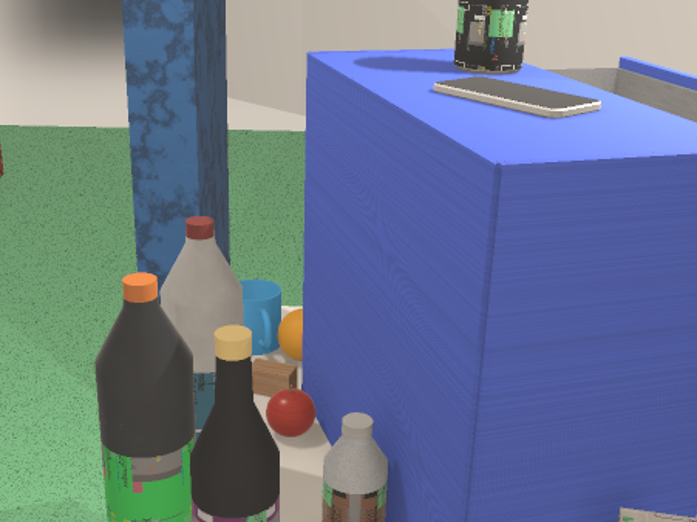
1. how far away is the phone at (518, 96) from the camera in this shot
I'd say 83 cm.
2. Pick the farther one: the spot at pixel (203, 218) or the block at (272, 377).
The block at (272, 377).
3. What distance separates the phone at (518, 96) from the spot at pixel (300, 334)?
About 57 cm, straight-line.
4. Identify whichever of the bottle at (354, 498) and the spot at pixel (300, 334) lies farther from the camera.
The spot at pixel (300, 334) is further.
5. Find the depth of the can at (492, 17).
95 cm from the camera.
